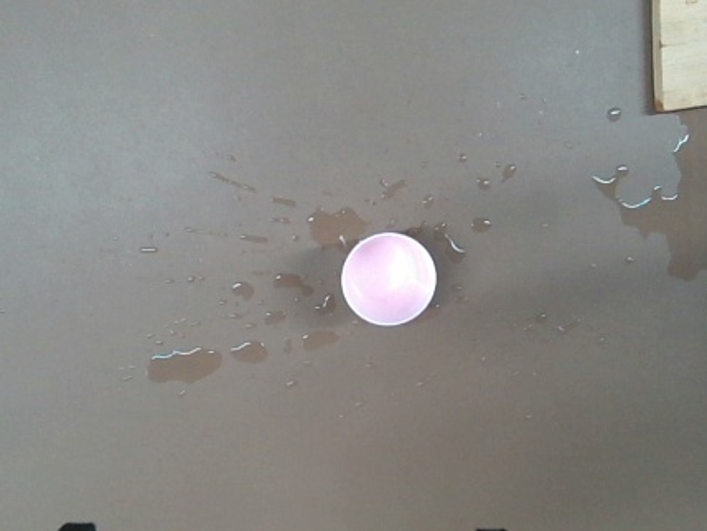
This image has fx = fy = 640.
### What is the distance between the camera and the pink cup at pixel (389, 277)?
Around 59.5 cm.

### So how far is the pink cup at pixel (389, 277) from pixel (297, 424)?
The distance is about 17.5 cm.

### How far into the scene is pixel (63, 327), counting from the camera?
Depth: 59.8 cm.

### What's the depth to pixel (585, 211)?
61.3 cm from the camera.

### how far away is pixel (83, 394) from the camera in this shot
Close to 60.9 cm.

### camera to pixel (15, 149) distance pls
Its depth is about 57.2 cm.

